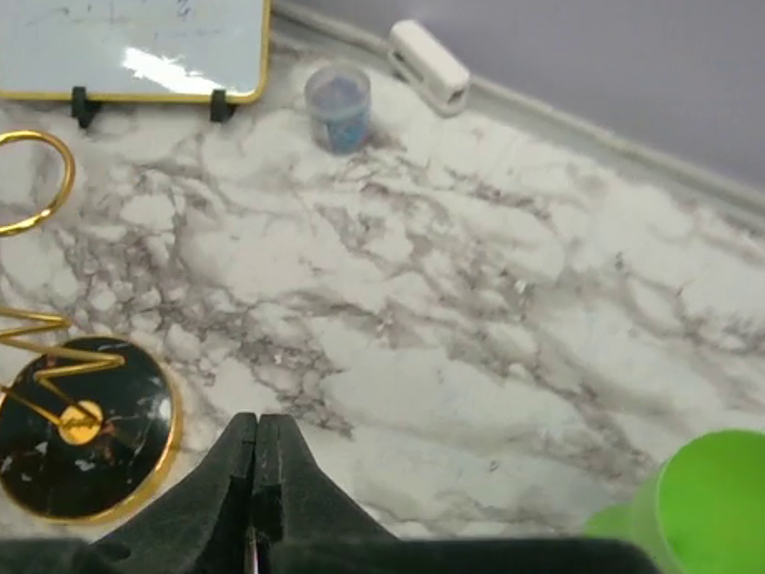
Pushing the whiteboard located at (123, 19) from its right side in the image, would it travel toward the edge or the middle of the photo? Answer in JSON.

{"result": "the edge"}

Because of the whiteboard located at (123, 19), which side of the frame is the risky lane, right or left? Answer in JSON.

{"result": "left"}

